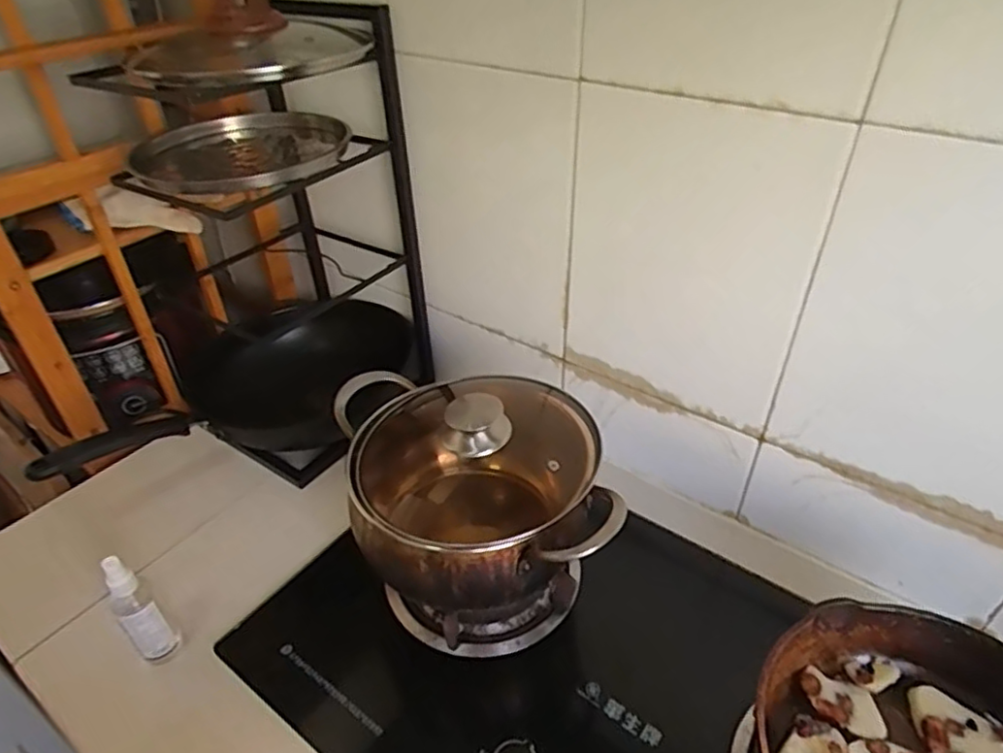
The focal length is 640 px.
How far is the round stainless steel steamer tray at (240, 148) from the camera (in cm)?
72.7
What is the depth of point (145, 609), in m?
0.591
